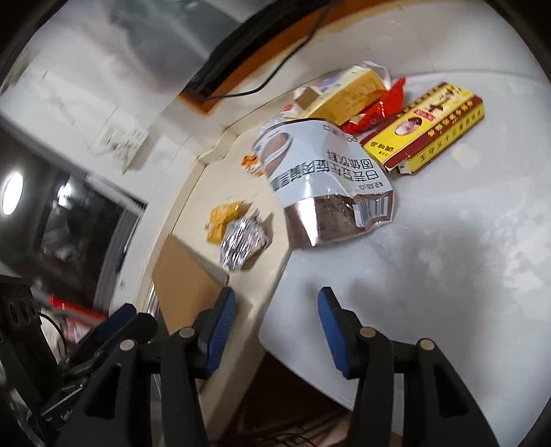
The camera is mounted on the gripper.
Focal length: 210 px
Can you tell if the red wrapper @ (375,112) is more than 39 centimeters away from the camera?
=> no
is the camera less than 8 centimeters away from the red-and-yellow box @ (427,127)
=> no
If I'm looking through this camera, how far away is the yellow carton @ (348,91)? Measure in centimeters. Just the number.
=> 18.9
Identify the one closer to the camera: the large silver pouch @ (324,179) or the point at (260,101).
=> large silver pouch @ (324,179)
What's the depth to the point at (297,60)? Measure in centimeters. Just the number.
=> 25.6
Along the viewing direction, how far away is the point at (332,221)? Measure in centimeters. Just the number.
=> 14.7
